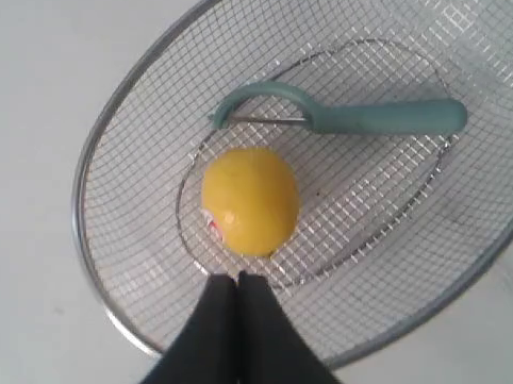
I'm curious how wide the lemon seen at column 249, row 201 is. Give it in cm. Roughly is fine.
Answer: 6
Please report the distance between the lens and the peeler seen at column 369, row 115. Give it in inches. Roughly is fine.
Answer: 13
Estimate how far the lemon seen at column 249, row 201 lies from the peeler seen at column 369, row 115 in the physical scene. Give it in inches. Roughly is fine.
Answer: 4
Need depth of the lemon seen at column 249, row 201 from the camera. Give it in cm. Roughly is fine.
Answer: 29
